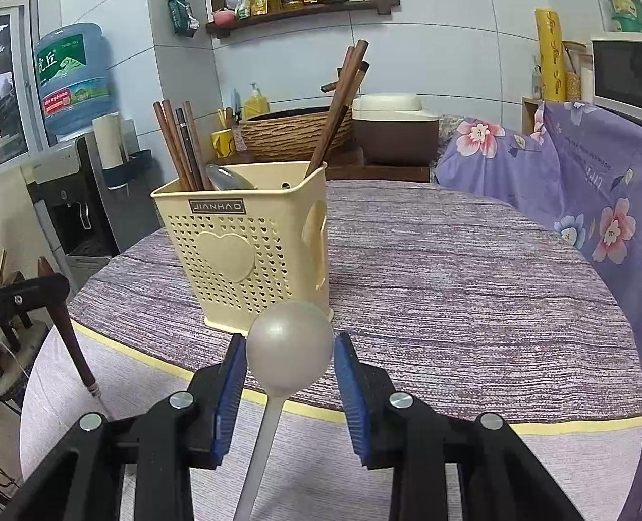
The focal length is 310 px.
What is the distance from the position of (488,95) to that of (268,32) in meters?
0.92

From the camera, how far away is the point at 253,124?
0.83 m

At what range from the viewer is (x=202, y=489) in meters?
0.16

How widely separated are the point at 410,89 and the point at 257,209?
3.700 ft

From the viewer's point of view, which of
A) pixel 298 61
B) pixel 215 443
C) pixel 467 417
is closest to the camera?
pixel 215 443

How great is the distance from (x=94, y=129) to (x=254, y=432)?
0.95 meters

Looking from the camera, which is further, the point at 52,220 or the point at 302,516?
the point at 52,220

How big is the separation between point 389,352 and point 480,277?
0.526 ft

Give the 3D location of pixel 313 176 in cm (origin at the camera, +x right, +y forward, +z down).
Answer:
(-0.5, 21.3, -5.9)

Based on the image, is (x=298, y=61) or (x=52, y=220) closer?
(x=52, y=220)

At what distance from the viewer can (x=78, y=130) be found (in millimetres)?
719

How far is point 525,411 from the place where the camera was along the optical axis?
185 mm

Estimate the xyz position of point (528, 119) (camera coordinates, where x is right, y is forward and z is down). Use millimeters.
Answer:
(860, 960, -565)

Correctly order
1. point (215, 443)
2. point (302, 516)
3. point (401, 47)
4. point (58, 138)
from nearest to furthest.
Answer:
point (215, 443), point (302, 516), point (58, 138), point (401, 47)

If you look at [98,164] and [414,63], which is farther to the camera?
[414,63]

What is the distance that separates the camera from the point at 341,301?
33.3 centimetres

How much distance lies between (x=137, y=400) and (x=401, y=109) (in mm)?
768

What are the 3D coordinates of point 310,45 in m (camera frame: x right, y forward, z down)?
(-0.021, 1.012, -0.851)

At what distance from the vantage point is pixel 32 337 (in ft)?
1.48

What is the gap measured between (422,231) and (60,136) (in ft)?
3.71

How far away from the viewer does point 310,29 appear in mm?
974

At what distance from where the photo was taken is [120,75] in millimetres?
780

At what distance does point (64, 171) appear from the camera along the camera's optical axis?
691 millimetres
